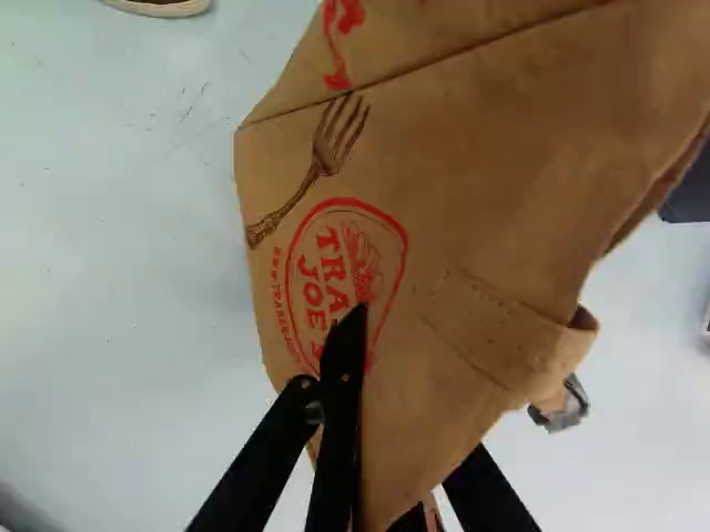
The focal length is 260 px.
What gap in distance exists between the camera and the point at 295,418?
4.40 inches

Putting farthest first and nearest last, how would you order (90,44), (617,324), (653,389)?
(653,389) > (617,324) > (90,44)

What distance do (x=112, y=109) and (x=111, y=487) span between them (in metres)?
0.559

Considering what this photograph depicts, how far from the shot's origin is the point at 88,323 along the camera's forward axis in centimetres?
36.9

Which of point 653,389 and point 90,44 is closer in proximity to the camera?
point 90,44

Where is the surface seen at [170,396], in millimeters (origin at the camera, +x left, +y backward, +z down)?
(306, -415, 187)

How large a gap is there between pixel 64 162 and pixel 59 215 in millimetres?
72

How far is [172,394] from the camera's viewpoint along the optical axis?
16.38 inches

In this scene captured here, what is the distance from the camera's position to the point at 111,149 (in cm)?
36.1

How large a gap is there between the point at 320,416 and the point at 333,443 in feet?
0.078

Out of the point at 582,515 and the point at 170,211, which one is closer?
the point at 170,211

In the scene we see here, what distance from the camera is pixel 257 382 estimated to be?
463mm

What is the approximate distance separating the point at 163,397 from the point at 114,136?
1.275ft

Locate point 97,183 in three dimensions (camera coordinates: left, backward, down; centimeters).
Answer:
(37.0, -35.9, -13.0)

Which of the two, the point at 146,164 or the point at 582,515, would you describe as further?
the point at 582,515

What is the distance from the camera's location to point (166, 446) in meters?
0.419

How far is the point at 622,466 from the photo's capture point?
0.959 meters

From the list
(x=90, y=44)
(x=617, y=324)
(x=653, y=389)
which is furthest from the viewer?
(x=653, y=389)

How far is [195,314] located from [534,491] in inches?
40.51

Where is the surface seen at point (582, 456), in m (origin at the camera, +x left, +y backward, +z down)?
(-0.716, -0.851, 0.586)

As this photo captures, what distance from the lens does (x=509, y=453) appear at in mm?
718

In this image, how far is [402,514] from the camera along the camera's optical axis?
0.078m

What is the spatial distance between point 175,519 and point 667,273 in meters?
1.548
